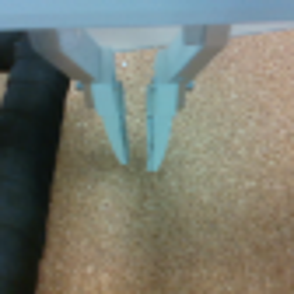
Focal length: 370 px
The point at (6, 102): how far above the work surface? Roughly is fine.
approximately 16 cm

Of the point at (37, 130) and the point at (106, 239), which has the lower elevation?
the point at (106, 239)

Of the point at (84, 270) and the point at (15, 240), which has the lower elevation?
the point at (84, 270)

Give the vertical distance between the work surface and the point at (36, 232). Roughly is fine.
approximately 15 cm

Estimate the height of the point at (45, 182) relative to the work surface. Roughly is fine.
approximately 15 cm

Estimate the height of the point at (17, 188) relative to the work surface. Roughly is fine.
approximately 16 cm

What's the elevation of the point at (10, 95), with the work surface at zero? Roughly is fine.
approximately 16 cm

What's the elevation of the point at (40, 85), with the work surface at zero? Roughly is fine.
approximately 16 cm

